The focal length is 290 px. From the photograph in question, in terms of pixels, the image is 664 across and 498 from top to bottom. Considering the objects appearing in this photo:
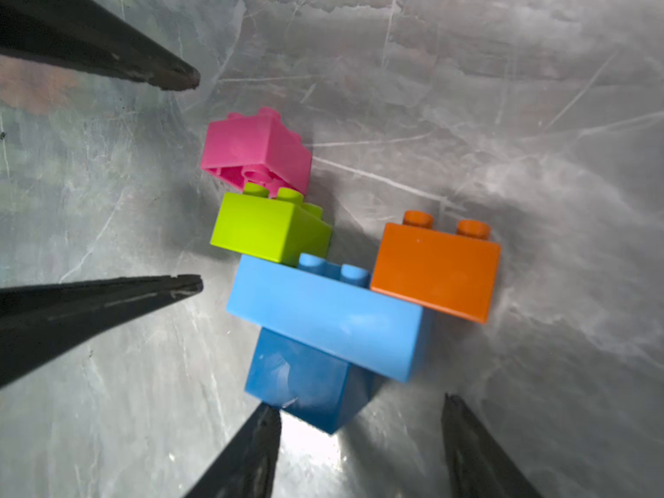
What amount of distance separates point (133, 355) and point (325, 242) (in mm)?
119

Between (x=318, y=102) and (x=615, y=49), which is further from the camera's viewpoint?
(x=318, y=102)

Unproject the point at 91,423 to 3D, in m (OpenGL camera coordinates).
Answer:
(-0.123, -0.083, -0.160)

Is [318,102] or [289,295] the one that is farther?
[318,102]

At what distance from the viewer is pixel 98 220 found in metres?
0.19

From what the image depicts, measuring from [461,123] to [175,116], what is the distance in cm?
16.3

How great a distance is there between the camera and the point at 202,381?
0.447 ft

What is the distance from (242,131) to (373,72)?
0.07m

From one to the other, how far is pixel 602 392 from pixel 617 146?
7.1 centimetres

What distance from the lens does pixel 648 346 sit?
0.07m

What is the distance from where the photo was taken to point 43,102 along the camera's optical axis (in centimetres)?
25.4

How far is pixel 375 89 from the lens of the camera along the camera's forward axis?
0.13 metres

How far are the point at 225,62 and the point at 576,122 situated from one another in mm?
174

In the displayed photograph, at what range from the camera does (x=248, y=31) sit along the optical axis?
0.17 m

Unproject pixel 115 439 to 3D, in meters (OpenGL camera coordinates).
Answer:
(-0.104, -0.086, -0.151)

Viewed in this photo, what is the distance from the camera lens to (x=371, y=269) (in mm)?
112

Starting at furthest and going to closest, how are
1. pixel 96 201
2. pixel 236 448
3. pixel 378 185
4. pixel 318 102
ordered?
pixel 96 201, pixel 318 102, pixel 378 185, pixel 236 448

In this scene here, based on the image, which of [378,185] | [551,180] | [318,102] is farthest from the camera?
[318,102]

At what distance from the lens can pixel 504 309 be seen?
3.61 inches

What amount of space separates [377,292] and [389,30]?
11.7 cm

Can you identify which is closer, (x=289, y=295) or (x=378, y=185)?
(x=289, y=295)

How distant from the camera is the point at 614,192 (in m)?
0.09

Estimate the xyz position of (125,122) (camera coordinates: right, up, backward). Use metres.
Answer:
(-0.133, 0.077, -0.201)
